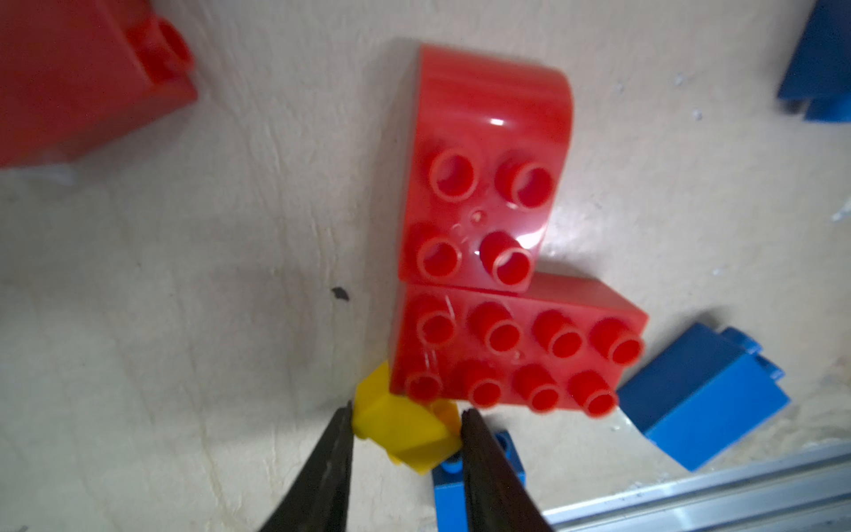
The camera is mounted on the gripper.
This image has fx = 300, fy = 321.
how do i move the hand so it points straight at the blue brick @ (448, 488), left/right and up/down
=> 0.013 m right, 0.021 m down
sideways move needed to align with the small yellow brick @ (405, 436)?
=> 0.001 m left
